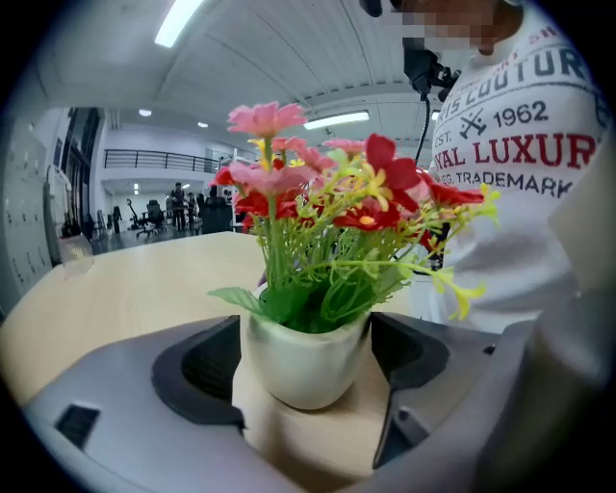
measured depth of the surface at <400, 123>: 7 ft
